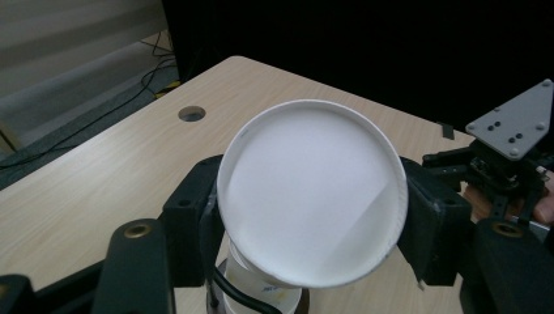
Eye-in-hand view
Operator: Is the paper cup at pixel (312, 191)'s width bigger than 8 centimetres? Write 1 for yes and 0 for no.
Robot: 0
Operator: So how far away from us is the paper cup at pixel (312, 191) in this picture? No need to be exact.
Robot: 8 centimetres
